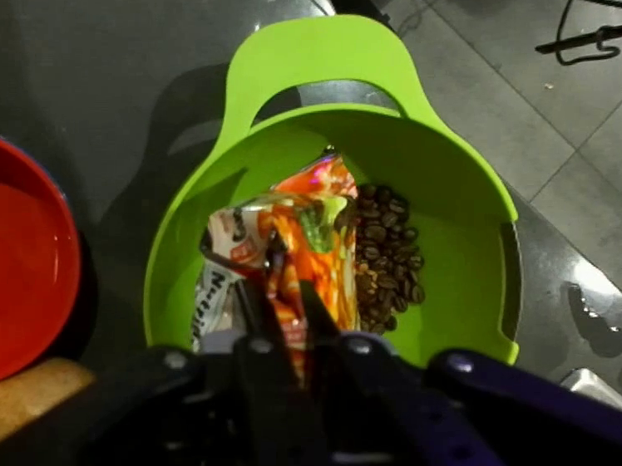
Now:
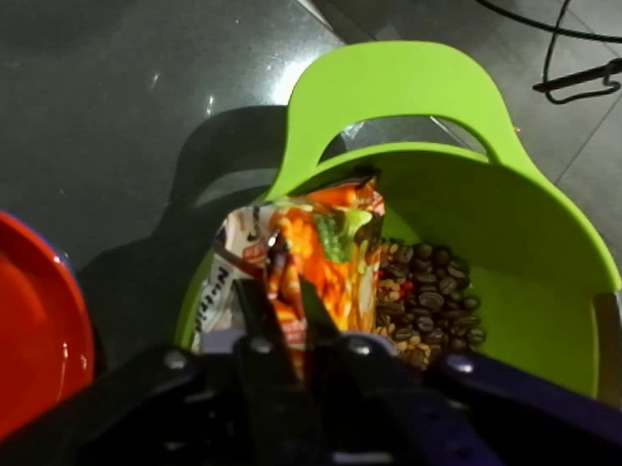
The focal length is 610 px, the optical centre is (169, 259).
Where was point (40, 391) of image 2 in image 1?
[38, 294]
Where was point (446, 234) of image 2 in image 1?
[387, 176]
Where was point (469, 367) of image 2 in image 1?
on the gripper
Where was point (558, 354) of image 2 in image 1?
[467, 289]
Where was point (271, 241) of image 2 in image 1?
moved
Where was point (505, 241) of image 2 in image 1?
[432, 191]
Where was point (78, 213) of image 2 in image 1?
[76, 148]
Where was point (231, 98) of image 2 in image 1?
[211, 54]
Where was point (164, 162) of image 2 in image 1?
[150, 108]
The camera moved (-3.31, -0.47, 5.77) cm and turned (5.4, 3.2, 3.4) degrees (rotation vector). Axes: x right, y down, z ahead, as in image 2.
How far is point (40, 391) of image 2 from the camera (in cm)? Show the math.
Match in image 1: (38, 294)
Lens distortion: small
With the camera's turn undone = (38, 294) rotated by (-5.4, -3.2, -3.4) degrees = (4, 362)
Parallax in x = 4 - 40 = -36 px
Pixels from centre = 4 - 169 = -165 px
Depth = (focal length · move right - pixels from centre · move ahead) / parallax = (610 · (-3.31) - (-165) · 5.77) / (-36) = (-2019.1 - (-952.05)) / (-36) = -1067.05 / (-36) = 29.6 cm
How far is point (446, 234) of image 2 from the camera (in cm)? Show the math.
Match in image 1: (387, 176)
Lens distortion: small
With the camera's turn undone = (387, 176) rotated by (-5.4, -3.2, -3.4) degrees = (344, 224)
Parallax in x = 344 - 446 = -102 px
Pixels from centre = 344 - 169 = 175 px
Depth = (focal length · move right - pixels from centre · move ahead) / parallax = (610 · (-3.31) - 175 · 5.77) / (-102) = (-2019.1 - 1009.75) / (-102) = -3028.85 / (-102) = 29.7 cm
